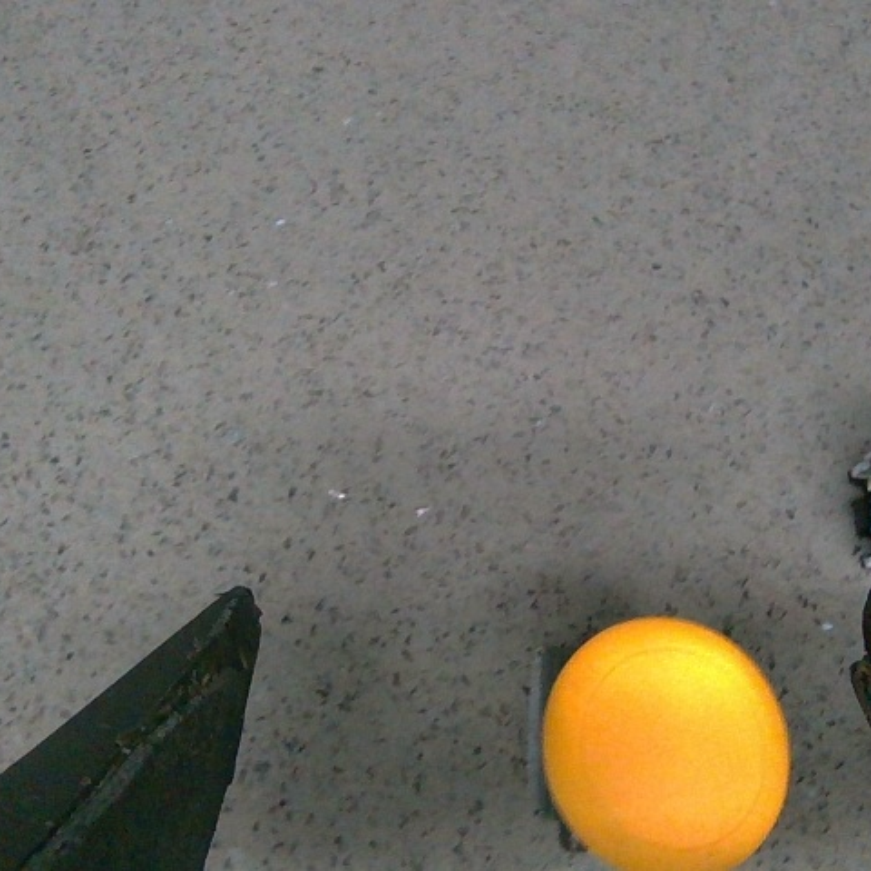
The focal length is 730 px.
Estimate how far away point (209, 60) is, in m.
0.248
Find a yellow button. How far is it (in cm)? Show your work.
Position in the image: (666, 741)
Edges: (543, 743), (790, 743)
Size in the image = 790 − 543 = 247 px
Actual size ≈ 3.7 cm
Depth = focal length × actual size / size in the image = 730 × 3.7 / 247 = 10.9 cm
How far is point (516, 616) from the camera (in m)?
0.182
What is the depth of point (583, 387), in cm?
20.8
